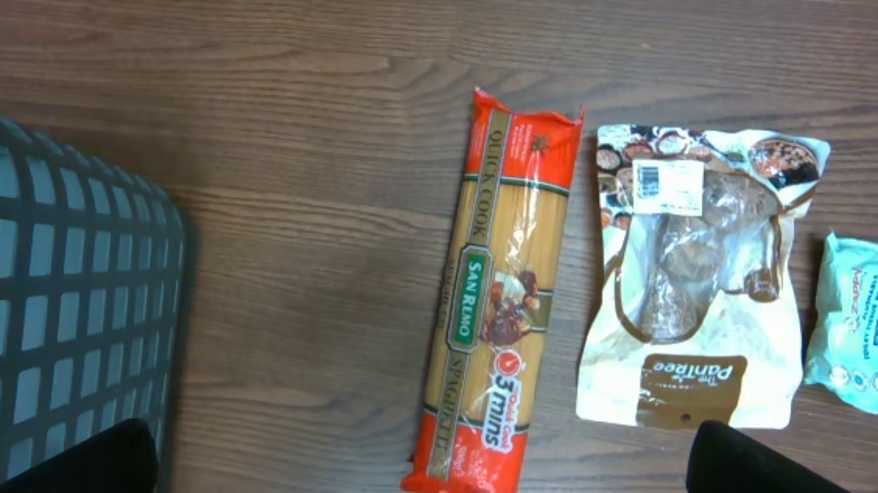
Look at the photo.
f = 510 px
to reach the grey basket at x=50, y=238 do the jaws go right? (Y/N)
N
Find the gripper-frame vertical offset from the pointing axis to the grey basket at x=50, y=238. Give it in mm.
21 mm down
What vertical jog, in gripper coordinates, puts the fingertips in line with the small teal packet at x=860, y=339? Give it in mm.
128 mm down
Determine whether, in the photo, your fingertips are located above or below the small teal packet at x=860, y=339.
below
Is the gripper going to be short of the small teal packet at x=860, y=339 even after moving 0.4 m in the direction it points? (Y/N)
N
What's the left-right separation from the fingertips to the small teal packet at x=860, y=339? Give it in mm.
316 mm right
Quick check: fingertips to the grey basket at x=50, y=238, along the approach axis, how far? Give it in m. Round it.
0.15 m
